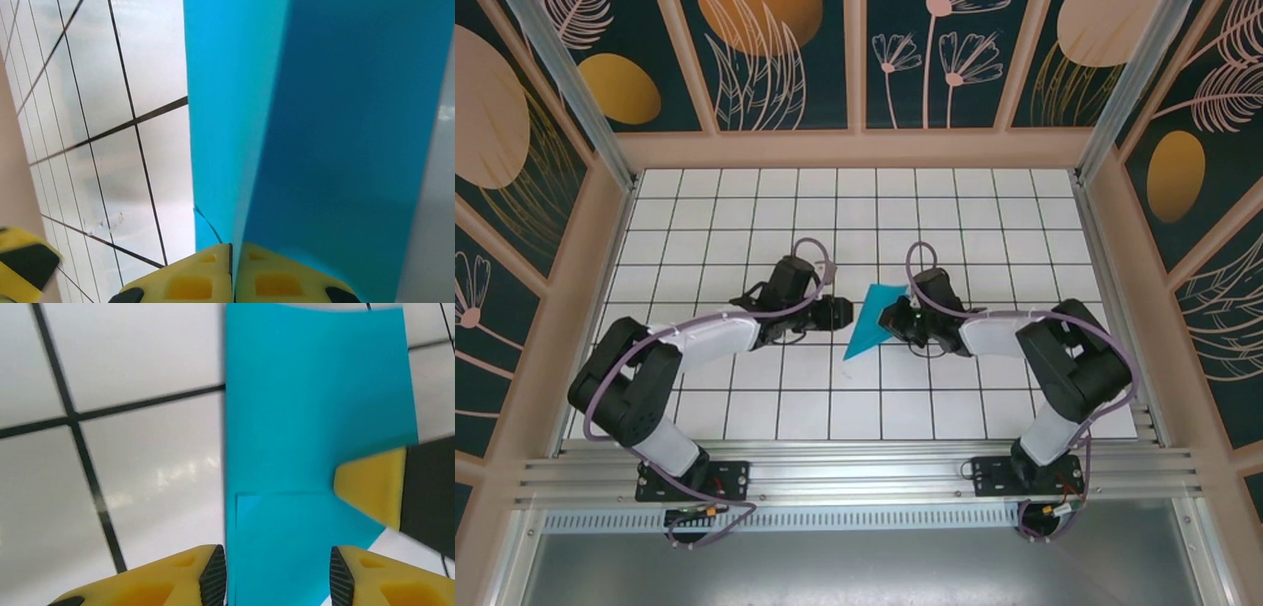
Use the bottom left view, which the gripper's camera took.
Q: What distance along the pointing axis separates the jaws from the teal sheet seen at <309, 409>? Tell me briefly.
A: 4.3 in in the pointing direction.
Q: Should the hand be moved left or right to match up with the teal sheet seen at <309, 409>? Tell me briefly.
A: Right, I think.
